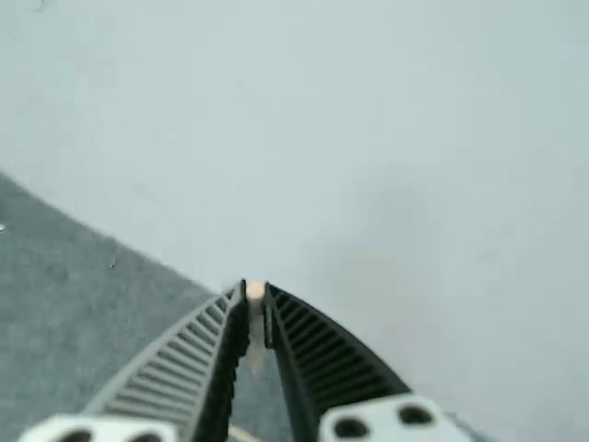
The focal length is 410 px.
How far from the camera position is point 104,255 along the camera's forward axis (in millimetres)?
366

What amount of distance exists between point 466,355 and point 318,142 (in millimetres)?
211

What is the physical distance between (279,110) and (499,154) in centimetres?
13.9

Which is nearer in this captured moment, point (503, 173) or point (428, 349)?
point (503, 173)

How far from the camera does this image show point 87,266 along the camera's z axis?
354mm

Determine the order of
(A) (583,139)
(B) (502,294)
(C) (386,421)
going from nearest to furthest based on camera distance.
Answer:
1. (C) (386,421)
2. (A) (583,139)
3. (B) (502,294)

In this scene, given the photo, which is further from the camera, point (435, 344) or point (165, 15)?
point (435, 344)

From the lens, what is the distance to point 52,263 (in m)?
0.34

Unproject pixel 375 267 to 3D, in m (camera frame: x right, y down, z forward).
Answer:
(0.064, 0.035, 0.324)

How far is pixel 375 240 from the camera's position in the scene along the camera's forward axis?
310 mm

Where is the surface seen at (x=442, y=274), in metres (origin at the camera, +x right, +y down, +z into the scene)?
(0.109, 0.038, 0.305)

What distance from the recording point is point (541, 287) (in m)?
0.28

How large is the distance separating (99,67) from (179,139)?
7.7 centimetres

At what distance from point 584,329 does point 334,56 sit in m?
0.25

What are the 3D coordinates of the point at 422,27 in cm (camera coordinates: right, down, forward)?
(6.9, -10.4, 22.3)

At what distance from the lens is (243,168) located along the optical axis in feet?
1.04

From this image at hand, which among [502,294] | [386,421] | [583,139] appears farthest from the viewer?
[502,294]

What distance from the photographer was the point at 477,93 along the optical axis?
23.1cm

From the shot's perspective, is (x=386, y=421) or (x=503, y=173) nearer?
(x=386, y=421)

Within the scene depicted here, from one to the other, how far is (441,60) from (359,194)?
101 millimetres

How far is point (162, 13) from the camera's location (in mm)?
272

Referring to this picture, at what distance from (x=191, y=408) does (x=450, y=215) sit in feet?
0.78

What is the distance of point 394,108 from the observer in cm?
25.1
